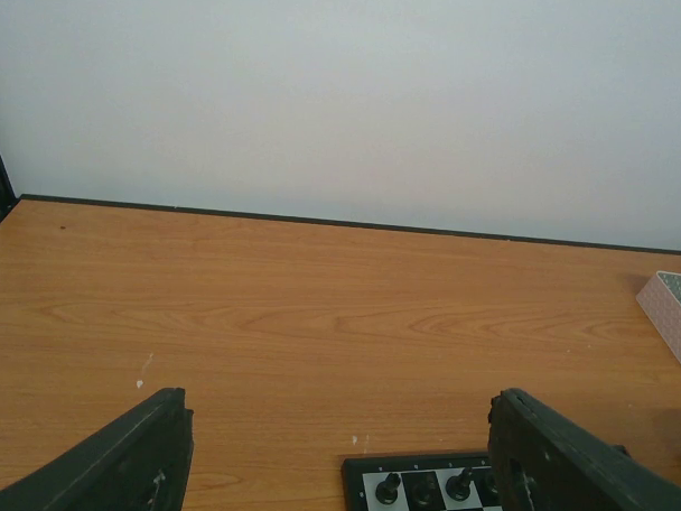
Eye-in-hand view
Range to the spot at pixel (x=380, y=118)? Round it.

0.61 m.

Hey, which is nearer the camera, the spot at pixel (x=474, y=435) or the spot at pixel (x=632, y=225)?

The spot at pixel (x=474, y=435).

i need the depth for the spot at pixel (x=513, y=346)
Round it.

0.53 m.

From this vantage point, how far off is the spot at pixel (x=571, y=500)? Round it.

0.07 m.

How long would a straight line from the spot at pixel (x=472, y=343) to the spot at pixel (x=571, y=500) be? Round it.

0.47 m.

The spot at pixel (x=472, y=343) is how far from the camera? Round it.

0.52 m.

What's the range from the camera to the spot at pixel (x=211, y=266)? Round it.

0.55 m.

